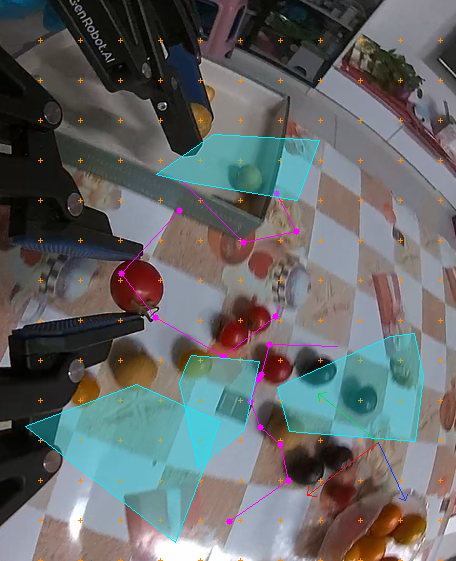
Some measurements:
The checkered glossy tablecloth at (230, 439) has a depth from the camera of 193 millimeters.
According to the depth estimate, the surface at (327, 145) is 367 millimeters from the camera.
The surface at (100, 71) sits 89 millimeters from the camera.
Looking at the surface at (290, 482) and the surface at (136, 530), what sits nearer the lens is the surface at (136, 530).
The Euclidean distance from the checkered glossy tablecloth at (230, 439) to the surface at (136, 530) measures 95 millimeters.
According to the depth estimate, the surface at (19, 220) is 59 millimeters from the camera.
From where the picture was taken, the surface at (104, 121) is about 236 millimeters away.
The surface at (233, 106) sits 315 millimeters from the camera.
